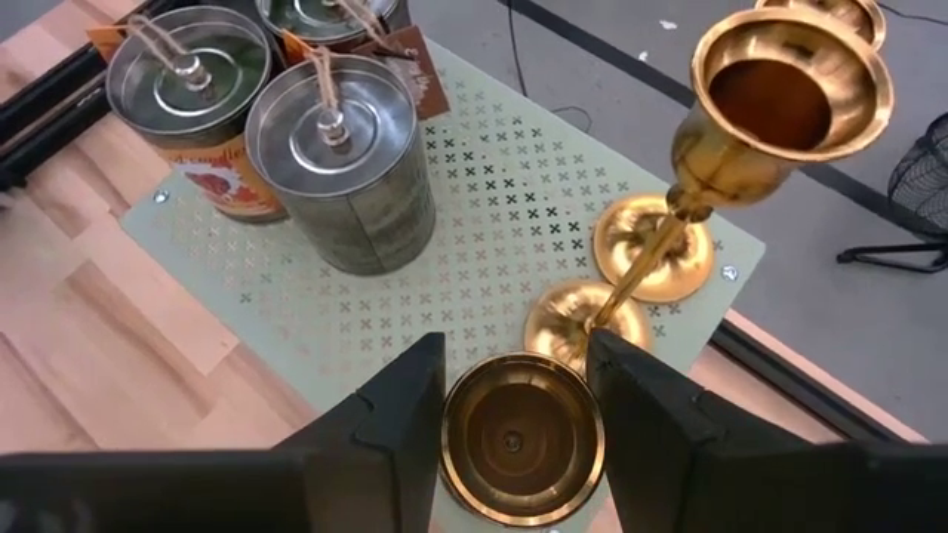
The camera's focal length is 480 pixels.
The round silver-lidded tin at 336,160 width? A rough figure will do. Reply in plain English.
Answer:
Roughly 7 cm.
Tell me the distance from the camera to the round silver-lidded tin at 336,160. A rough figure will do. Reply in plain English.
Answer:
Roughly 21 cm from the viewpoint.
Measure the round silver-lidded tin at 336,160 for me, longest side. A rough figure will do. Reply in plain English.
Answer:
It's 11 cm long.
